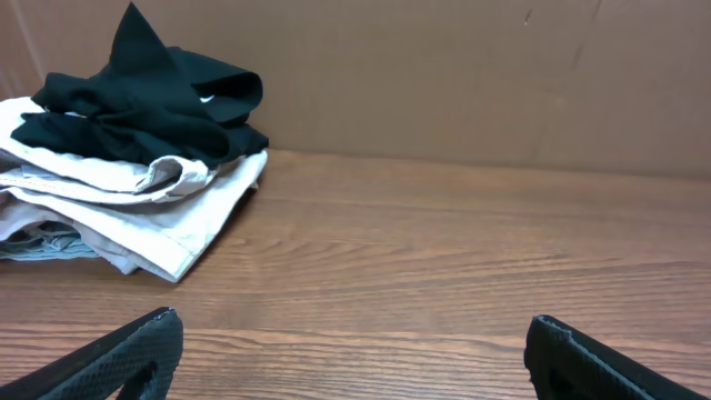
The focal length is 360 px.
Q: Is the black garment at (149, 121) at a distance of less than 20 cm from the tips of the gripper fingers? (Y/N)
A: N
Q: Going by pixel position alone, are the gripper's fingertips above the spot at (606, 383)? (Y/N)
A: Y
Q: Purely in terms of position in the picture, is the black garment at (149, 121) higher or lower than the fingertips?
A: higher
